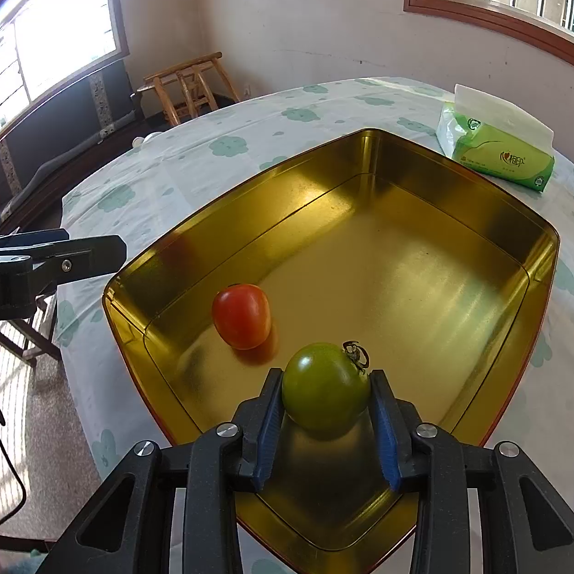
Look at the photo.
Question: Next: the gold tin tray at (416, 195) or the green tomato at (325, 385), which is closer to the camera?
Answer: The green tomato

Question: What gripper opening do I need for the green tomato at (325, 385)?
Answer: About 34 mm

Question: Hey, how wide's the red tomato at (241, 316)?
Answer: About 30 mm

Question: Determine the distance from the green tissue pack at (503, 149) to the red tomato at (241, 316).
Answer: About 303 mm

